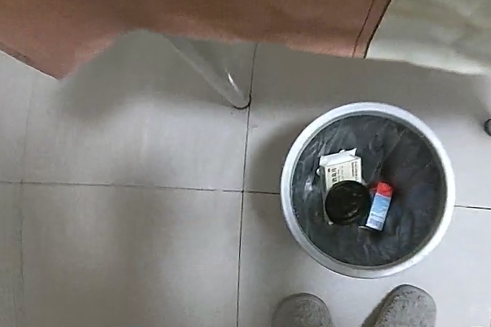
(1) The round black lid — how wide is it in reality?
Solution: 3.4 in
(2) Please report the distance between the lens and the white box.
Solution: 27.2 in
